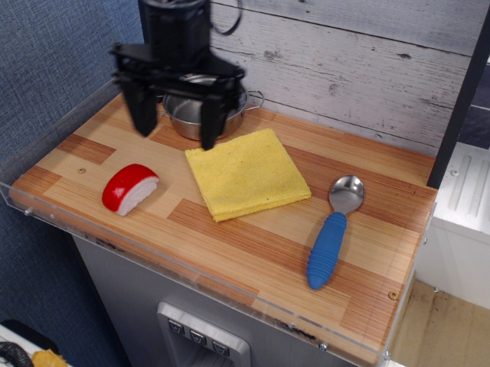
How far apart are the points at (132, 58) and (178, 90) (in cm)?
3.9
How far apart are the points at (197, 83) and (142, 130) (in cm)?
5.9
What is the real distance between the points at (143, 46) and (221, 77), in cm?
6.8
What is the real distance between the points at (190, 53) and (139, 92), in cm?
5.2
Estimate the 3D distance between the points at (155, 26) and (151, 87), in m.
0.05
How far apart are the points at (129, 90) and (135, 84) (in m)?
0.007
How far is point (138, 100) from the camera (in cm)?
34.1
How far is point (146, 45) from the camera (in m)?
0.34
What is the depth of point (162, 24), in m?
0.30
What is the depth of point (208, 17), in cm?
33.0
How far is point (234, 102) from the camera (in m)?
0.33
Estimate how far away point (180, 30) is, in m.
0.30
